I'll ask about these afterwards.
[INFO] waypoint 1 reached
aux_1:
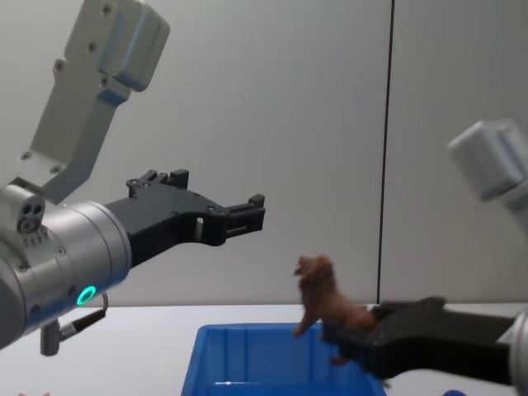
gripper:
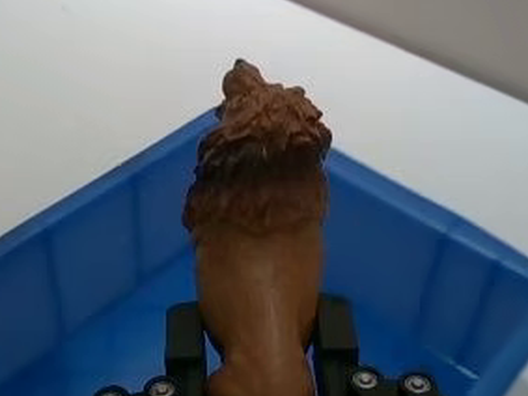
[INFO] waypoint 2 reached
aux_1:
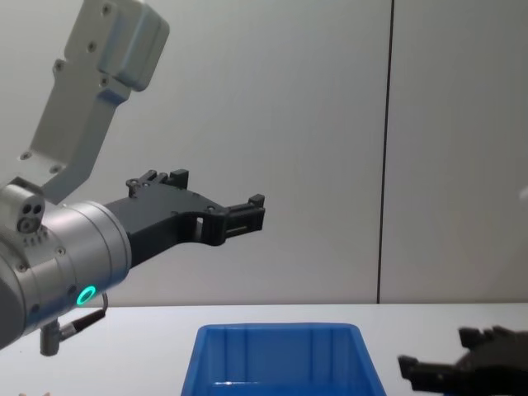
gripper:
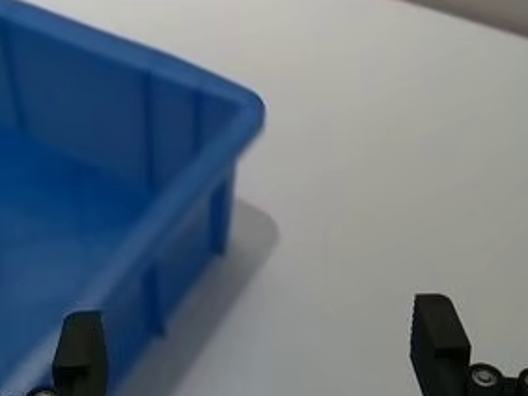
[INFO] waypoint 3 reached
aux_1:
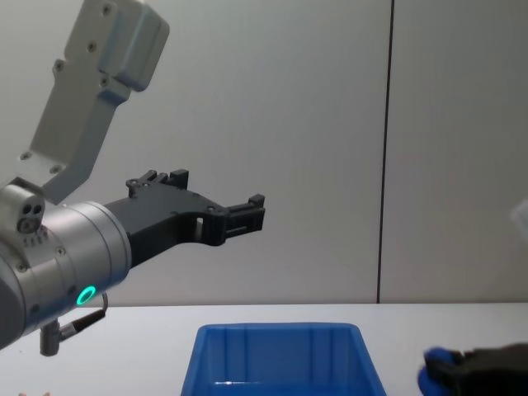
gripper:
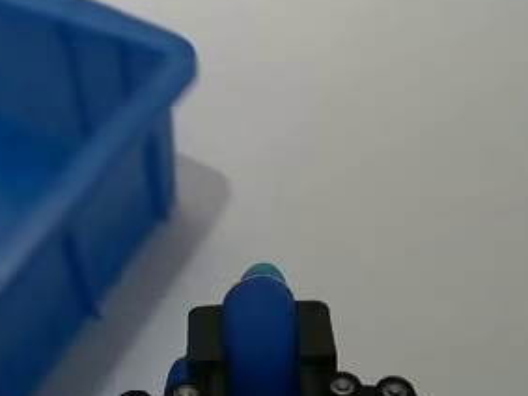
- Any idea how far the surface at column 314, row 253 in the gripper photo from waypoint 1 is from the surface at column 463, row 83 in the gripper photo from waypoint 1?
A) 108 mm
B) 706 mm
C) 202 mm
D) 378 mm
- D
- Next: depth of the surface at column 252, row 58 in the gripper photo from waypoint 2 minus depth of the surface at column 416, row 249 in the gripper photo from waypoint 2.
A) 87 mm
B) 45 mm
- A
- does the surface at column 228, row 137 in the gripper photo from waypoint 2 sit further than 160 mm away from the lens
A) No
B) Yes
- B
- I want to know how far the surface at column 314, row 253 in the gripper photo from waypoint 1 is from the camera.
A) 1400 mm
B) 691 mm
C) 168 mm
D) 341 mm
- C
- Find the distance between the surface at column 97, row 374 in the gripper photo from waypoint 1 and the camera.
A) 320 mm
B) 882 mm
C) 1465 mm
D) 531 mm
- A
